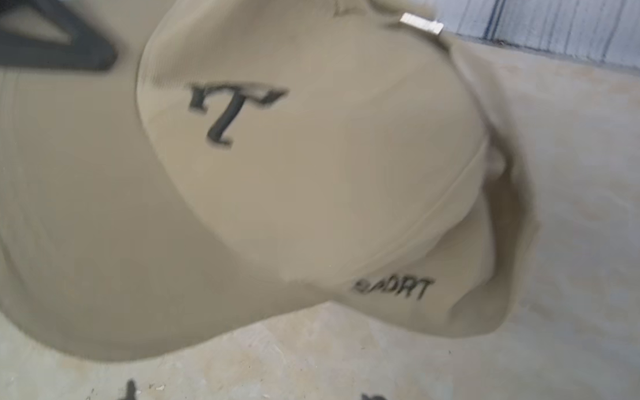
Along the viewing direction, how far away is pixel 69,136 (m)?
0.144 m
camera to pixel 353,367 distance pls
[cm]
28.1 cm
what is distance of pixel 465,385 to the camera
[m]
0.267 m
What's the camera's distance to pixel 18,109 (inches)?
5.4 in
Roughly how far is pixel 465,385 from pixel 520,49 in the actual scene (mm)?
361 mm
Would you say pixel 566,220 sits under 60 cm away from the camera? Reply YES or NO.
YES
